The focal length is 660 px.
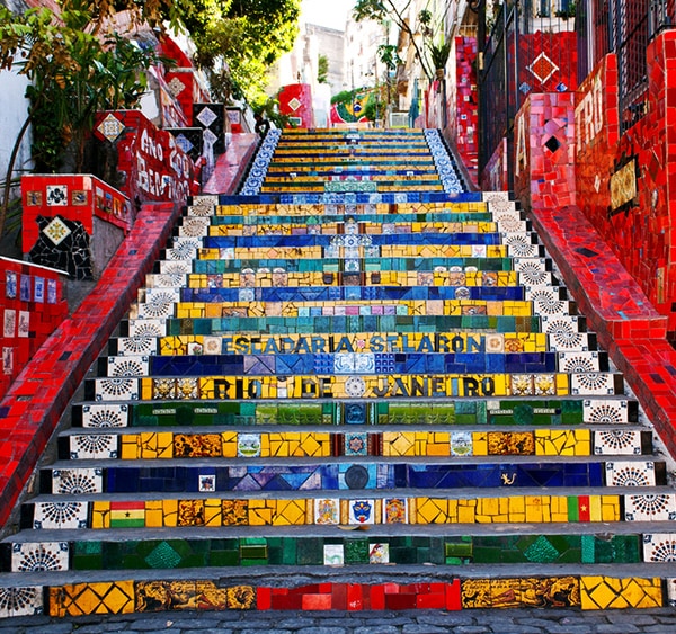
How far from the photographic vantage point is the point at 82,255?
4.65 meters

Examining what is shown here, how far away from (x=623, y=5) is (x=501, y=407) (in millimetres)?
3472

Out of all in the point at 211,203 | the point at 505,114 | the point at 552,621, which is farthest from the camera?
the point at 505,114

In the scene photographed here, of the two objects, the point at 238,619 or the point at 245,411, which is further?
the point at 245,411

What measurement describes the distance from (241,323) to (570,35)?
10508 millimetres

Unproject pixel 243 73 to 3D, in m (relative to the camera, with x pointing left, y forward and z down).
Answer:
(2.18, 15.38, -5.64)

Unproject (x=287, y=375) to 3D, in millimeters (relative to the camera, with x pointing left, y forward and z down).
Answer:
(303, 4012, 354)

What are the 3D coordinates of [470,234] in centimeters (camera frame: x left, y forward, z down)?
(-108, 542, -67)

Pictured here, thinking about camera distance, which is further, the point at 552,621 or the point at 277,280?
the point at 277,280

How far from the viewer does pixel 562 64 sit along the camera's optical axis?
463 inches

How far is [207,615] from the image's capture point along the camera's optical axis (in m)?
2.78

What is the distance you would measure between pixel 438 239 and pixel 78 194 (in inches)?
109

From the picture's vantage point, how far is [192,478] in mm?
3350

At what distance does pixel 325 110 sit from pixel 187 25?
13029 millimetres

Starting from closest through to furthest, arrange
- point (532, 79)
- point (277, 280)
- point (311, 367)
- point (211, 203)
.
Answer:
point (311, 367)
point (277, 280)
point (211, 203)
point (532, 79)

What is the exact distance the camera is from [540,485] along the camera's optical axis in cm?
333

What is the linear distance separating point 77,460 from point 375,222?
3.25m

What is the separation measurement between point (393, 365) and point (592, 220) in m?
2.34

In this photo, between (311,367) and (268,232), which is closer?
(311,367)

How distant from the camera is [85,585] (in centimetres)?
282

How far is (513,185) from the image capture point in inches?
262

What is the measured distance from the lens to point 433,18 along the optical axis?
2239 centimetres

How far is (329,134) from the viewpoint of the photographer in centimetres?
1154
